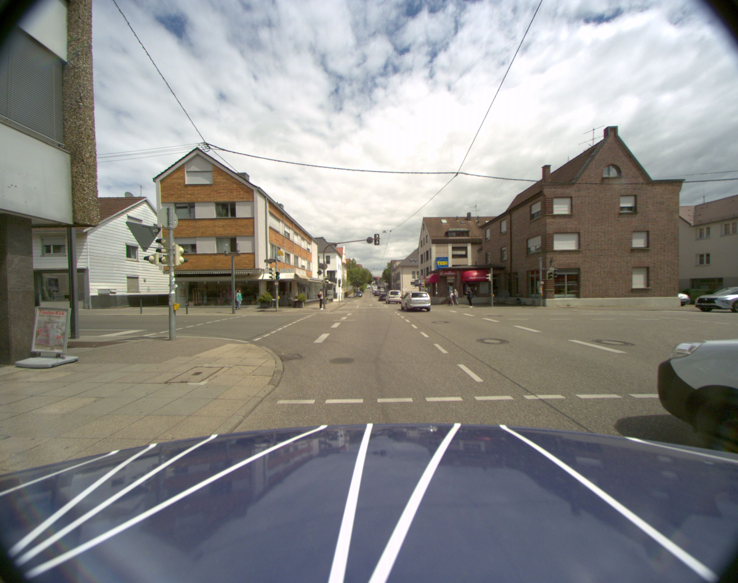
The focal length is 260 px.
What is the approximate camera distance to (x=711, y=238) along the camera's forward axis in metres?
25.3

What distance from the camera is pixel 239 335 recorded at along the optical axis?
381 inches

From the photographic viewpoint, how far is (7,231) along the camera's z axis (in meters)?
4.90

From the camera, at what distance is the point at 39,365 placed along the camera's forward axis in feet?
16.7

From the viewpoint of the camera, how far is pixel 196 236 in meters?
20.5

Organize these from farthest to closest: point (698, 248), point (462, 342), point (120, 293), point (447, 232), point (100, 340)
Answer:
1. point (447, 232)
2. point (698, 248)
3. point (120, 293)
4. point (100, 340)
5. point (462, 342)

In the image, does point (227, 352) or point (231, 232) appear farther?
point (231, 232)

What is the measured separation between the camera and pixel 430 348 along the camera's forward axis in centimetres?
740

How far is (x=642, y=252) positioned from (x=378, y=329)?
24500 mm

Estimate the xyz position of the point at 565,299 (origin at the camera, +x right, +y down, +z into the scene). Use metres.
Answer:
(16.07, 0.37, 21.35)

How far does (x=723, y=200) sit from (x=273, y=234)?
44875mm

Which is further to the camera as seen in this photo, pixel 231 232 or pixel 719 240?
pixel 719 240

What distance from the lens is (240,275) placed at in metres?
21.5

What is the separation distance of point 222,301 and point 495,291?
87.1 ft

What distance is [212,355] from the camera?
6474mm

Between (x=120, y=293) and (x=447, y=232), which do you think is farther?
(x=447, y=232)

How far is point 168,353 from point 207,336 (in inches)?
120

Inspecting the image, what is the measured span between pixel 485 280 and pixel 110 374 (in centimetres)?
2819

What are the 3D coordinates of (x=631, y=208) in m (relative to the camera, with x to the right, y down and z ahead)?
(21.53, -7.10, 21.34)

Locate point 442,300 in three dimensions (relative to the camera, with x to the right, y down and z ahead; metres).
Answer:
(8.23, 0.72, 29.81)

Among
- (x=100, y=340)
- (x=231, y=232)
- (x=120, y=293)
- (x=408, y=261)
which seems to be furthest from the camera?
(x=408, y=261)

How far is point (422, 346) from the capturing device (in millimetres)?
7669

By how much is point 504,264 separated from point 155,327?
29.8 meters
